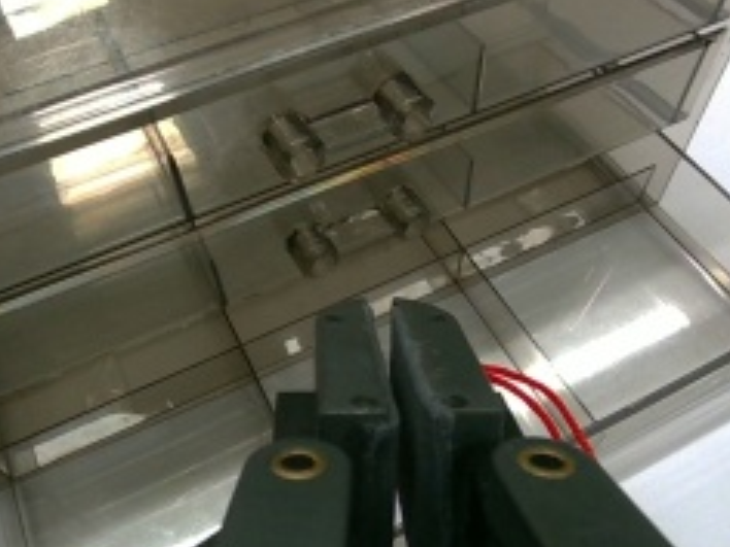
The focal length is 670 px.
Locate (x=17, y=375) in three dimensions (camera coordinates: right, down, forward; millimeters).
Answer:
(-81, 24, 151)

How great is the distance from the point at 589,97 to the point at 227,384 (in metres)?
0.12

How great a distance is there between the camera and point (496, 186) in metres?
0.19

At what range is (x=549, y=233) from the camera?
22.7cm

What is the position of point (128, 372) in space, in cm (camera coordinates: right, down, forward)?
(-6.9, 2.9, 19.1)

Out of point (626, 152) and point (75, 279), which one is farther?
point (626, 152)

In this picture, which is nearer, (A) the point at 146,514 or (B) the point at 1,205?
(B) the point at 1,205

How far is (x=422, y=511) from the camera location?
0.08m

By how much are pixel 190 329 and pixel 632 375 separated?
129 mm

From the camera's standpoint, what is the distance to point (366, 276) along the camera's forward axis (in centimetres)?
21.3

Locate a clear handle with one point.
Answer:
[347,122]

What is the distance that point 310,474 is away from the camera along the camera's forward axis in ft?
0.22

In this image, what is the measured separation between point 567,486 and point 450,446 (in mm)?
13

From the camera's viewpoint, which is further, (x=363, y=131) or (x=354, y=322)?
(x=363, y=131)

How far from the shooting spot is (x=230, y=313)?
0.20m

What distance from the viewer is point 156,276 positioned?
0.488 feet

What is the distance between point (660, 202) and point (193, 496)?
0.577 ft

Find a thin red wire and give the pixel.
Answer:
[545, 415]

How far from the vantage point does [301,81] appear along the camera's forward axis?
0.423ft
